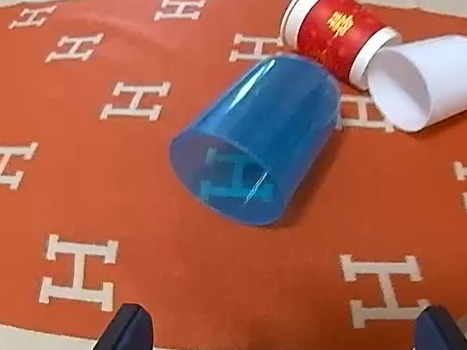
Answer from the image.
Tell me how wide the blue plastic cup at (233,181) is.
66 mm
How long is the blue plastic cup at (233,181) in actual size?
110 mm
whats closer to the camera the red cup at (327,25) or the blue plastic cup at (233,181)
the blue plastic cup
